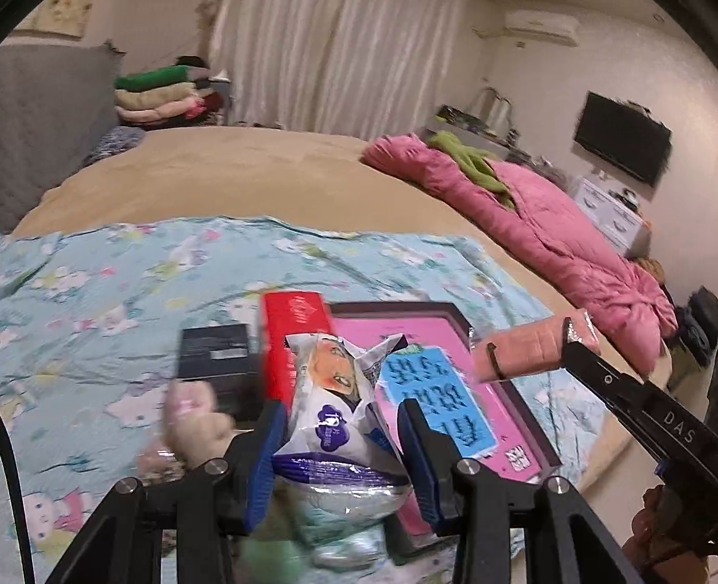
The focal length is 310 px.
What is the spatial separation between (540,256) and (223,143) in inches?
48.99

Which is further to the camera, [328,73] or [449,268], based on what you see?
[328,73]

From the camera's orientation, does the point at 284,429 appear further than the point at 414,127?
No

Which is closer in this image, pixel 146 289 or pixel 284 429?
pixel 284 429

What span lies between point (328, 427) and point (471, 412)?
1.024ft

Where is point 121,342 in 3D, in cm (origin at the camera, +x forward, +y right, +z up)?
(30.4, -29.5, -5.5)

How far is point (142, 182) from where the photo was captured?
2.245ft

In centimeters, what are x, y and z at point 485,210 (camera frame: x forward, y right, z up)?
(91.3, 39.8, 26.4)

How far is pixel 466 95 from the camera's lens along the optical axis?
113.38 inches

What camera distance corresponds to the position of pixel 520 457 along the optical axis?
1.014 feet

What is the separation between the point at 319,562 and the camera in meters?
0.176

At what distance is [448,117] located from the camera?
2884 mm

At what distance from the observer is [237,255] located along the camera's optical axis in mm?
511

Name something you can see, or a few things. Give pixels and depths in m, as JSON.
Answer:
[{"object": "pink book", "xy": [449, 378], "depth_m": 0.391}]

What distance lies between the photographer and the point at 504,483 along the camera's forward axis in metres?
0.061

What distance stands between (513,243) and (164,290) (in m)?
0.866

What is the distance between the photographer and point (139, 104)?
1.185m

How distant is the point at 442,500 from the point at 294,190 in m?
0.831
